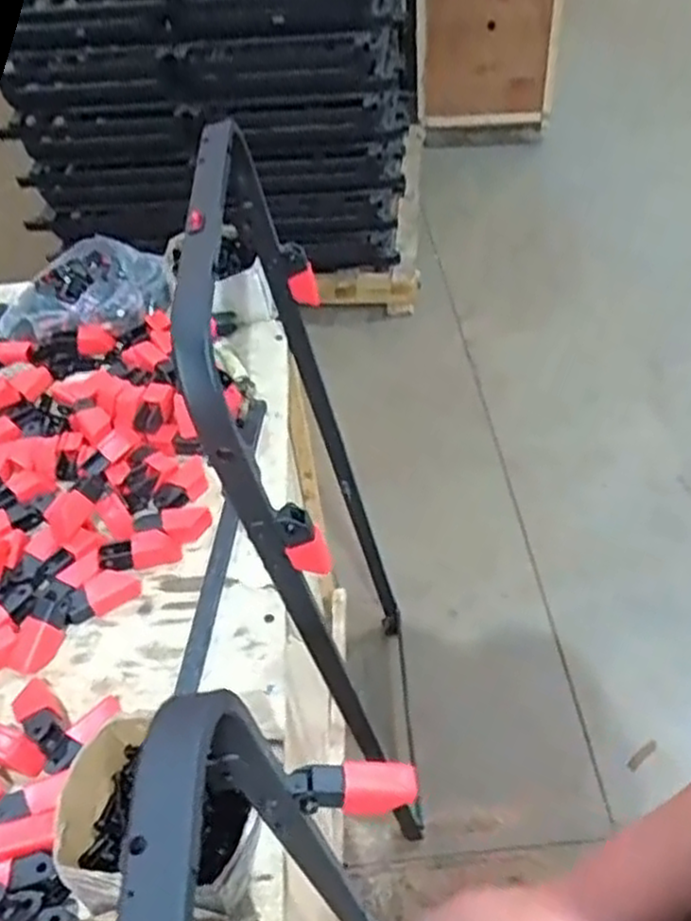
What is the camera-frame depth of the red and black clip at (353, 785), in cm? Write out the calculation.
Opposite edges: (290, 788), (418, 788)
Physical span across the view ≈ 9.0 cm
Span in the image = 418 − 290 = 128 px
Focal length ≈ 760 px
Depth = focal length × physical span ÷ span in the image = 760 × 9.0 ÷ 128 = 53.4 cm
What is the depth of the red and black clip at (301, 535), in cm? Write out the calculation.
Opposite edges: (290, 502), (314, 575)
Physical span across the view ≈ 7.4 cm
Span in the image = √((314 − 290)² + (575 − 502)²) = 77 px
Depth = focal length × physical span ÷ span in the image = 760 × 7.4 ÷ 77 = 73.0 cm
